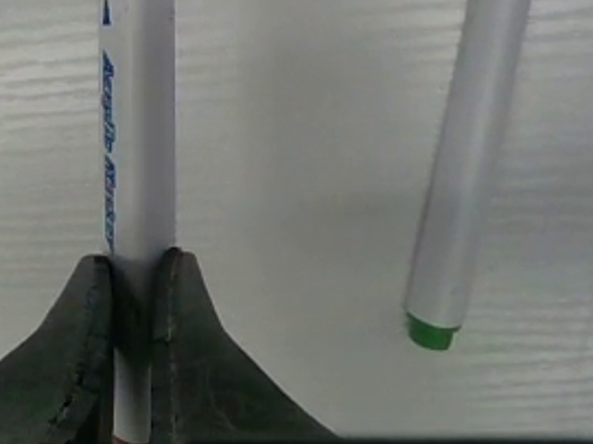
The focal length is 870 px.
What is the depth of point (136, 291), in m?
0.130
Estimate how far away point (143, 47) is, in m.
0.130
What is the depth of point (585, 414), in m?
0.203
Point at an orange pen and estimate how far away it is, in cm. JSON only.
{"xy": [138, 49], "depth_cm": 13.0}
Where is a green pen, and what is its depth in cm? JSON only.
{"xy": [471, 125], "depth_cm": 20.1}
